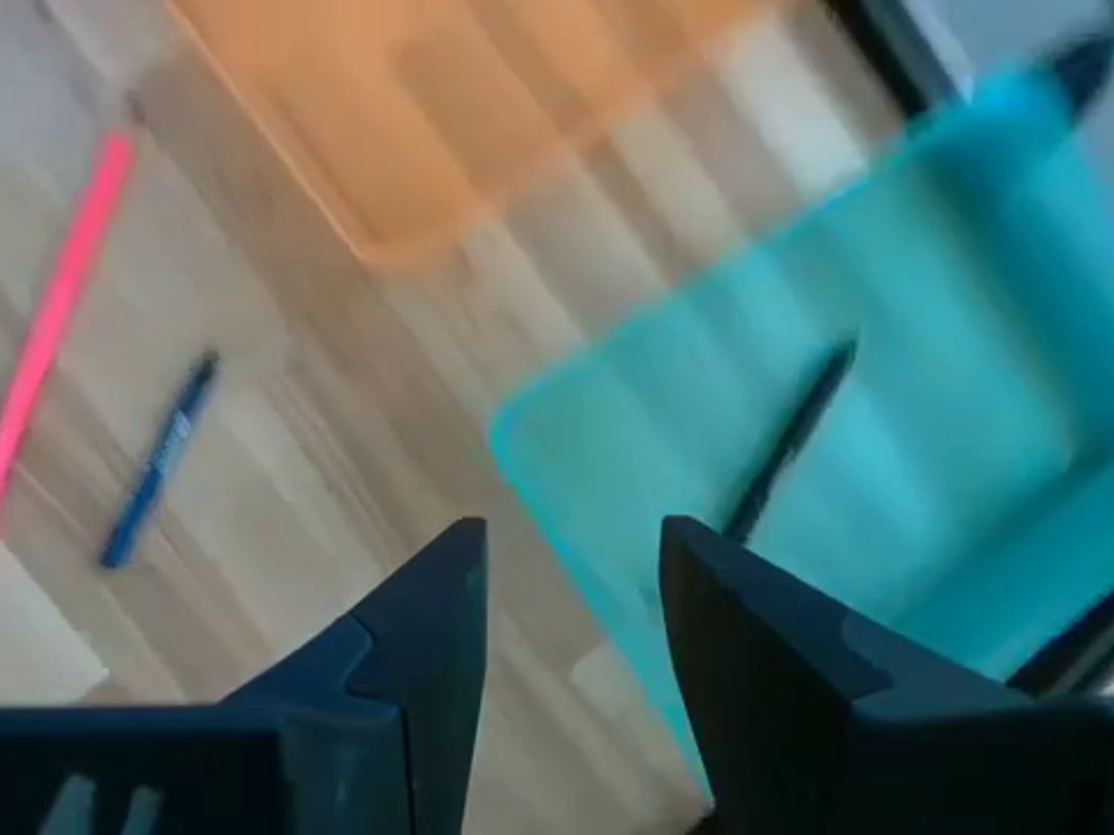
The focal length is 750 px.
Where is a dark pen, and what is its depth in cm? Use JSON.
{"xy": [177, 430], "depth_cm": 28.3}
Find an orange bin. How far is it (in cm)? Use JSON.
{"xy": [418, 100], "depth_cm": 30.6}
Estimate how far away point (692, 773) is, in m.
0.320
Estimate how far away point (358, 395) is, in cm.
29.8
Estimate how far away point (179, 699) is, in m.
0.282
